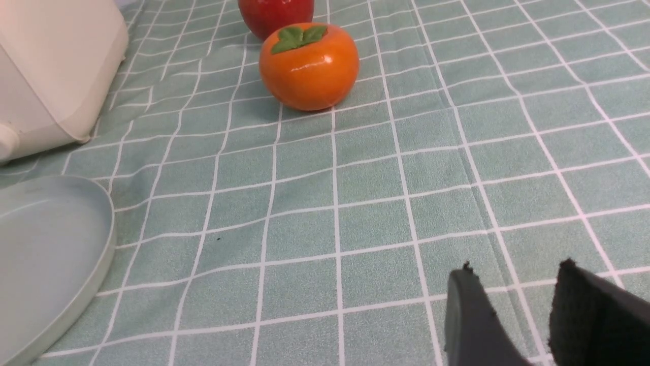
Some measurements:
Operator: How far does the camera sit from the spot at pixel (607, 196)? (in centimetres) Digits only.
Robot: 27.6
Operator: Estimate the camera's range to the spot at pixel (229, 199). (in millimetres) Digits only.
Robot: 349
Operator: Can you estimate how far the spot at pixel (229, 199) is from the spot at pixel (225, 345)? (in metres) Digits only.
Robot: 0.122
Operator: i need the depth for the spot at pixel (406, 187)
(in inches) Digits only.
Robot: 12.5
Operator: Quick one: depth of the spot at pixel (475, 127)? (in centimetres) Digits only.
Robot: 34.6
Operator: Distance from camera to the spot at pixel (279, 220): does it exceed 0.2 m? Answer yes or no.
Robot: Yes
